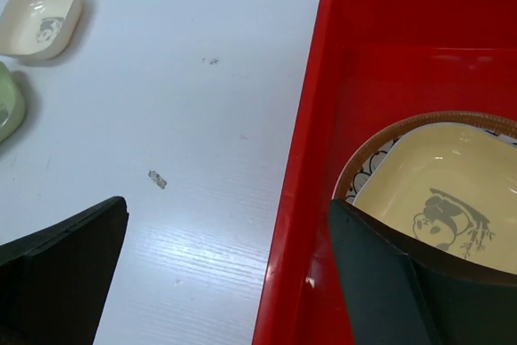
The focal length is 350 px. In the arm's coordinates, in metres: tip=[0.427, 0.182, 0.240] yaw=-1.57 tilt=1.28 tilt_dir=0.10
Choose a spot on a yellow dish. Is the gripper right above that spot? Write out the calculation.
Yellow dish: pixel (442, 188)
Going straight down, the gripper lands at: (287, 252)
Gap right in the image: about 0.128 m
Gap up in the image: about 0.054 m
Image right, in the arm's axes = (cos(yaw), sin(yaw)) = (cos(-1.57), sin(-1.57)) = (0.001, -1.000)
Image up, in the arm's axes = (-sin(yaw), cos(yaw)) = (1.000, 0.001)
Move = gap right * image right + gap up * image up = 0.128 * (0.001, -1.000) + 0.054 * (1.000, 0.001) = (0.054, -0.128) m
Target = tip + move = (0.427, 0.182) + (0.054, -0.128) = (0.481, 0.054) m
Length of the move = sqrt(0.054^2 + (-0.128)^2) = 0.139 m
Lined up (within 0.02 m)? 0.139 >= 0.02, so no
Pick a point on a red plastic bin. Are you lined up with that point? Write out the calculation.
Red plastic bin: pixel (401, 51)
Going straight down, the gripper lands at: (287, 252)
Gap right in the image: about 0.123 m
Gap up in the image: about 0.217 m
Image right, in the arm's axes = (cos(yaw), sin(yaw)) = (cos(-1.57), sin(-1.57)) = (0.001, -1.000)
Image up, in the arm's axes = (-sin(yaw), cos(yaw)) = (1.000, 0.001)
Move = gap right * image right + gap up * image up = 0.123 * (0.001, -1.000) + 0.217 * (1.000, 0.001) = (0.217, -0.123) m
Target = tip + move = (0.427, 0.182) + (0.217, -0.123) = (0.644, 0.059) m
Length of the move = sqrt(0.217^2 + (-0.123)^2) = 0.249 m
Lined up (within 0.02 m)? 0.249 >= 0.02, so no
